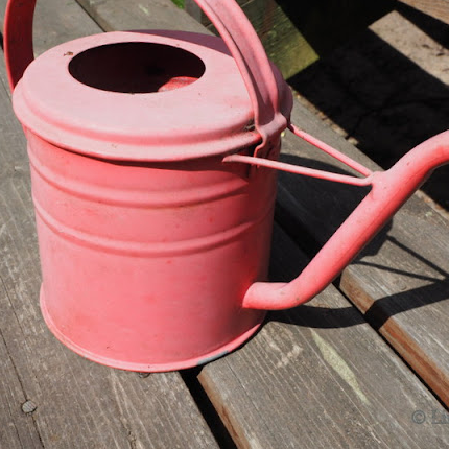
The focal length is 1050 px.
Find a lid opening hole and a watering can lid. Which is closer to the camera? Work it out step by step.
Lid opening hole: at (137, 68), depth ≈ 77.2 cm
Watering can lid: at (143, 114), depth ≈ 61.7 cm
Depths: 61.7 < 77.2
Closer: watering can lid
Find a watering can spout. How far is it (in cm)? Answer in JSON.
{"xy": [403, 189], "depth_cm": 61.9}
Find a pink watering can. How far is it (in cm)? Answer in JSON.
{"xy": [184, 173], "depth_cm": 62.0}
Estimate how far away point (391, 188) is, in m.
0.62
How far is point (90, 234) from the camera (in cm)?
65.1
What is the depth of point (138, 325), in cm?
68.4
